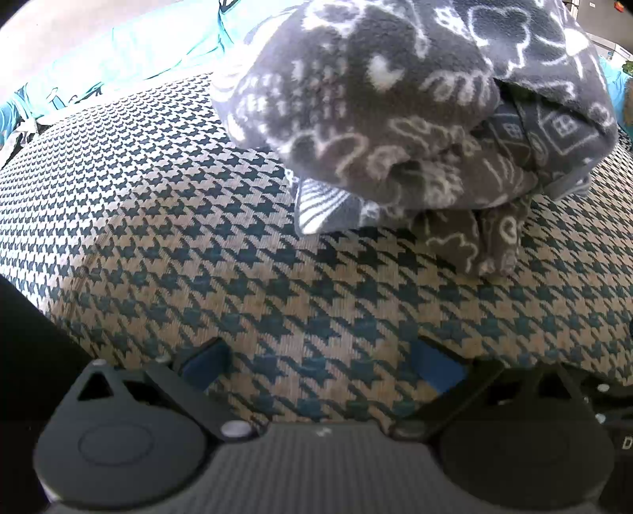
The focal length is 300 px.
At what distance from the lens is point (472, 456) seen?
1.80 inches

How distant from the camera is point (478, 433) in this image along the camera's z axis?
53 mm

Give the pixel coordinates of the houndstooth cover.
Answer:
[177, 237]

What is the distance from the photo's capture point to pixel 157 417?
0.188ft

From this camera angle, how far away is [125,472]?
37mm

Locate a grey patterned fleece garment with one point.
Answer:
[395, 118]

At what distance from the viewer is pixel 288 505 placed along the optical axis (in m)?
0.038

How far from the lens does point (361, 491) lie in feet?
0.134

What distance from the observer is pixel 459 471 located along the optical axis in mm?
42

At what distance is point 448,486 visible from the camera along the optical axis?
39 millimetres
